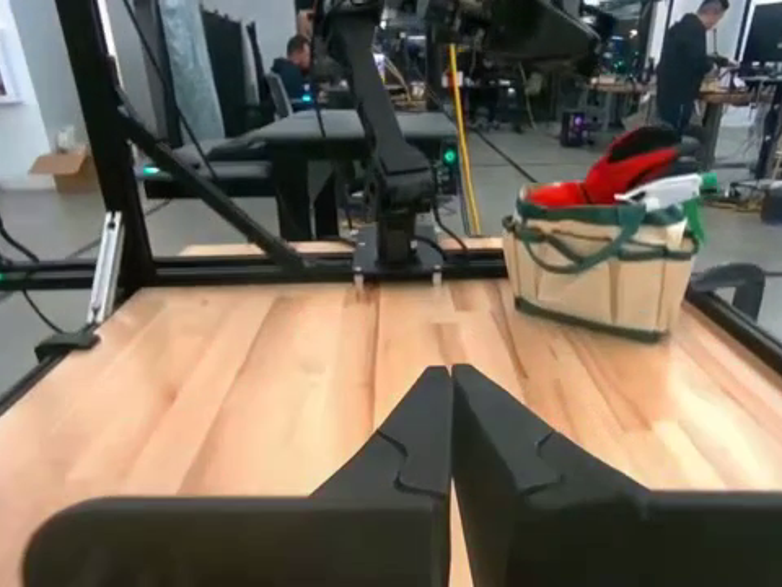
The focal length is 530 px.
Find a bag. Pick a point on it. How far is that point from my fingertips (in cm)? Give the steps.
Where the fingertips would meet: pixel (450, 386), depth: about 10.9 cm
Bag: pixel (597, 258), depth: about 53.6 cm
Forward = object depth - fingertip depth = 53.6 - 10.9 = 42.7 cm
Right of the fingertips: about 19.1 cm
Down from the fingertips: about -5.7 cm
Straight-line distance = sqrt(forward^2 + right^2 + down^2) = sqrt(42.7^2 + 19.1^2 + (-5.7)^2) = 47.1 cm
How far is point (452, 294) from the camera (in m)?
0.694
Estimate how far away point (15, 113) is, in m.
4.950
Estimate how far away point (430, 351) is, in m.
0.556
